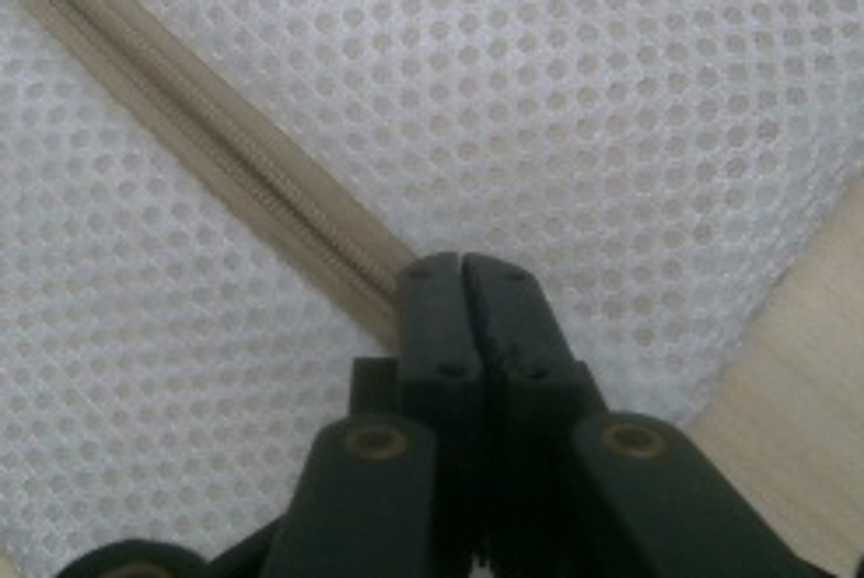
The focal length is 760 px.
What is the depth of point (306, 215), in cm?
9.7
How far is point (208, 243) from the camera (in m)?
0.10
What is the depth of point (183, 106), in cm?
10.1
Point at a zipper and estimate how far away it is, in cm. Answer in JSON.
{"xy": [229, 145], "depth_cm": 9.9}
